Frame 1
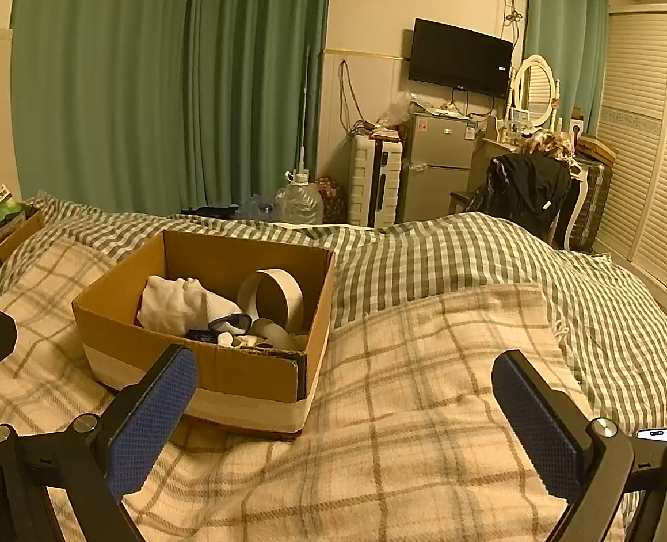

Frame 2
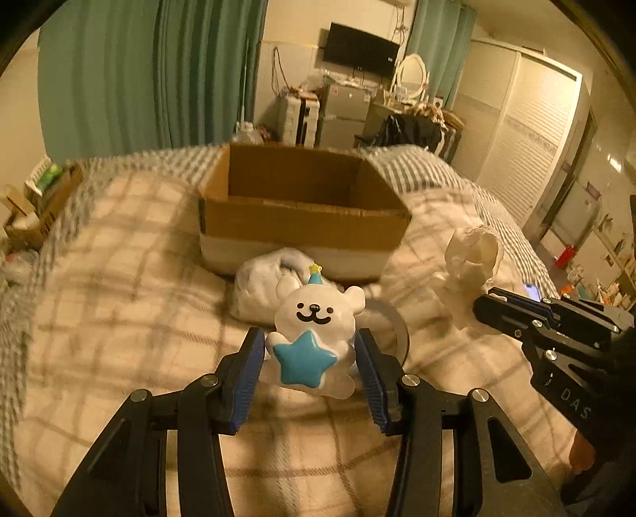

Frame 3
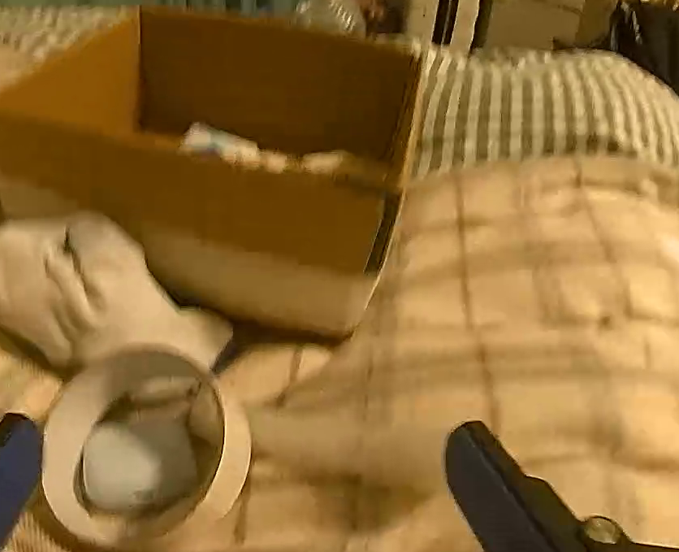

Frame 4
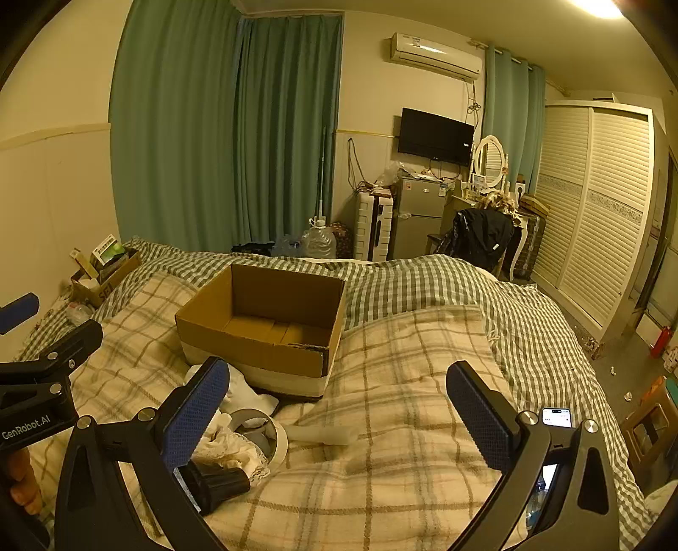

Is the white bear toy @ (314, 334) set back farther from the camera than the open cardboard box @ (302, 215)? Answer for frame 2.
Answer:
No
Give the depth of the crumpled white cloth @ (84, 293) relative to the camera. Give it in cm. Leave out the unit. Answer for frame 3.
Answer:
19.6
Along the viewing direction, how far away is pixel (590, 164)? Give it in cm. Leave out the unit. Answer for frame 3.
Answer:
33.8
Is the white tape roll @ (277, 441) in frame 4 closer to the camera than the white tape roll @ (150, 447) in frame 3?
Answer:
No
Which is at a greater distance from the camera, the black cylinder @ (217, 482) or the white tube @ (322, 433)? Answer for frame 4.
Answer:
white tube
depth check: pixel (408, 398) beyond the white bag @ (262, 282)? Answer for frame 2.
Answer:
No
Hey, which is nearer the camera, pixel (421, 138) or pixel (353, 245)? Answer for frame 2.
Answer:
pixel (353, 245)
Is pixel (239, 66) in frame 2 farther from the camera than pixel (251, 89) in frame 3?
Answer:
Yes
